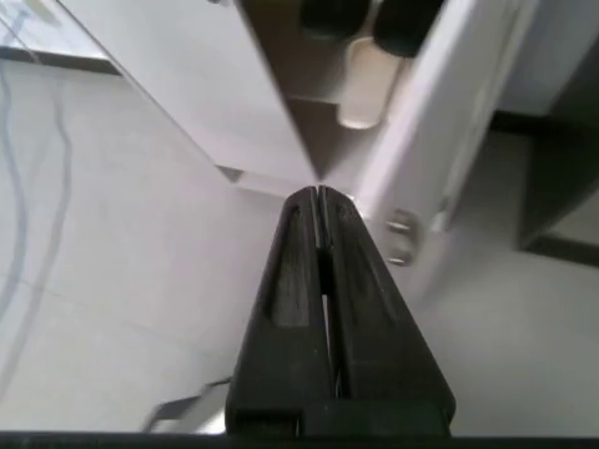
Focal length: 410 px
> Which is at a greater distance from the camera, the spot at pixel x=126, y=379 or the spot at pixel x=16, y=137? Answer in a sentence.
The more distant is the spot at pixel x=16, y=137.
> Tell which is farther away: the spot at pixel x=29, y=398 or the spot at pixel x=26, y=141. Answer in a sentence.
The spot at pixel x=26, y=141 is more distant.
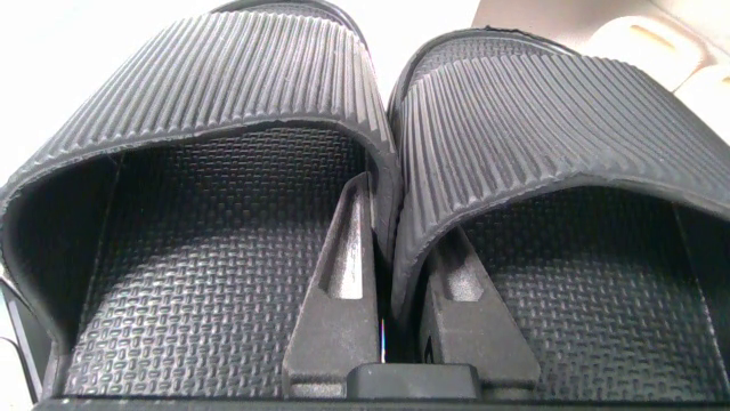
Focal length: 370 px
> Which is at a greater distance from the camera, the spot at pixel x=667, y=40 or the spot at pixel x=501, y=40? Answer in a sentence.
The more distant is the spot at pixel x=667, y=40.
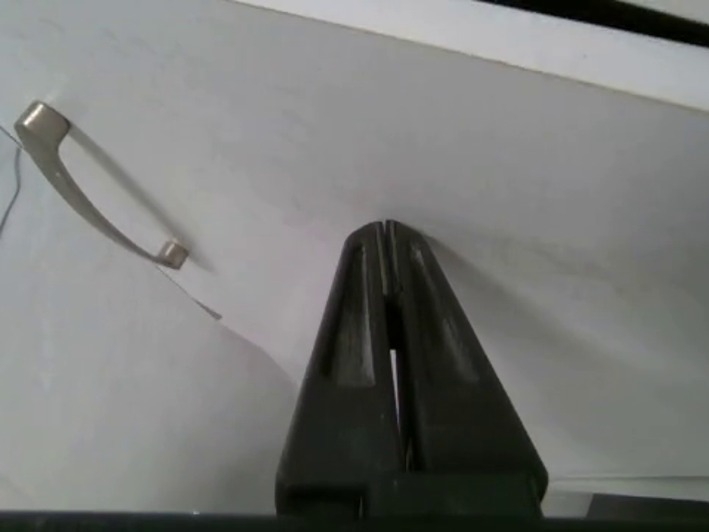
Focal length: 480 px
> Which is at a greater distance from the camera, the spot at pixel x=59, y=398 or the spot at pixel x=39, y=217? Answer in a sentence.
The more distant is the spot at pixel x=39, y=217.
